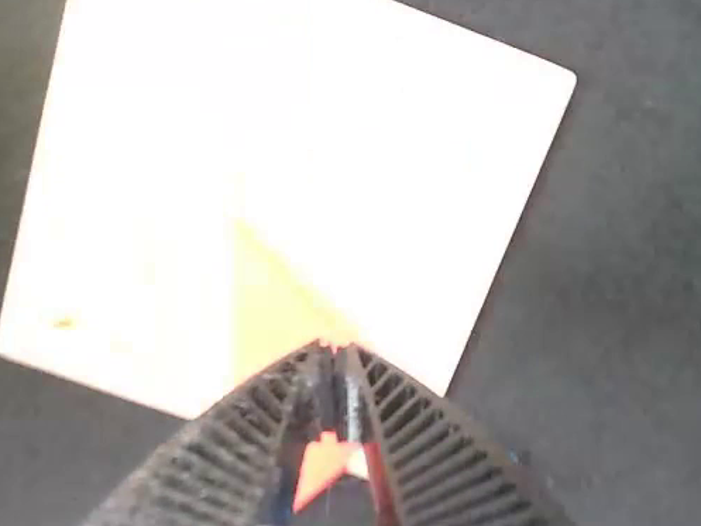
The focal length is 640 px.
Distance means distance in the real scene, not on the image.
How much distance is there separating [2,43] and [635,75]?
0.164 metres

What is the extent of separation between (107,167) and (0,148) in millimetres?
29

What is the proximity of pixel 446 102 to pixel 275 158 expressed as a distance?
4.8 cm

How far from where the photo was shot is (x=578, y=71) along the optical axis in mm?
168

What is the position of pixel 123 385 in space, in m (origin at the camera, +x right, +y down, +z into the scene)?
(-0.067, 0.036, 0.191)

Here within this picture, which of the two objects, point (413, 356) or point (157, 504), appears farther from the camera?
point (413, 356)

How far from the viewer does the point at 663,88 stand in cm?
16.9

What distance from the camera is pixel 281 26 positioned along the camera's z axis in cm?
16.6

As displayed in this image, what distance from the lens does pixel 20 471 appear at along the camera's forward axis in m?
0.201

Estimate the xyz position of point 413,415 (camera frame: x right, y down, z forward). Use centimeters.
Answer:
(1.1, 2.6, 10.8)

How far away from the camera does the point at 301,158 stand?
0.174 m

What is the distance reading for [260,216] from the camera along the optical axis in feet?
0.585

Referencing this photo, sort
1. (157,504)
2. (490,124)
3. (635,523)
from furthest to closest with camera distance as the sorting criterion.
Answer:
(635,523) → (490,124) → (157,504)

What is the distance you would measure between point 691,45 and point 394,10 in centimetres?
7.8

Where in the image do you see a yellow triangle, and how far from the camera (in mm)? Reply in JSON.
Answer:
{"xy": [275, 301], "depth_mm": 184}

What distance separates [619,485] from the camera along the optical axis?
0.199 m

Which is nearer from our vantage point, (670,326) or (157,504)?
(157,504)

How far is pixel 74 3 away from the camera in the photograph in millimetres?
163

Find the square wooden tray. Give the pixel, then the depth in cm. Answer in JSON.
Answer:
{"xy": [284, 158], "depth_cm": 17.4}
